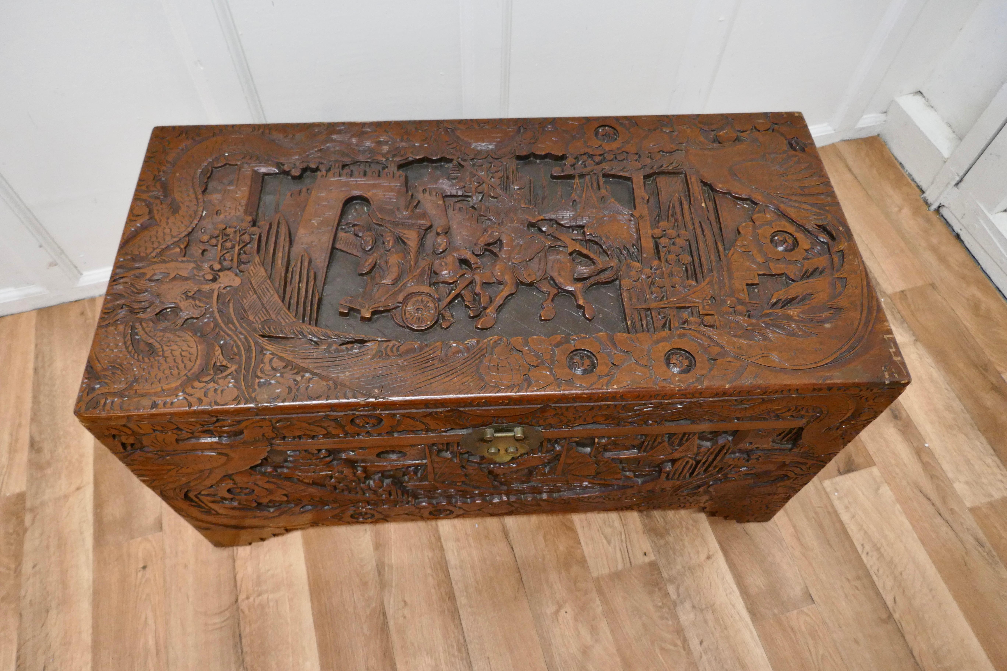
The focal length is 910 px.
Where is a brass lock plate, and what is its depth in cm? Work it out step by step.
Location: (501, 442)
Opposite edges: (461, 444), (541, 439)
Size in the image = sqrt((541 - 461)^2 + (444 - 439)^2) = 80 px
Actual size: about 8.8 cm
Distance from the camera = focal length * actual size / size in the image = 910 * 8.8 / 80 = 100.1 cm
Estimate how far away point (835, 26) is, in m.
1.368
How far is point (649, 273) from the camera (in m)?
1.038
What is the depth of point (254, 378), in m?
0.945
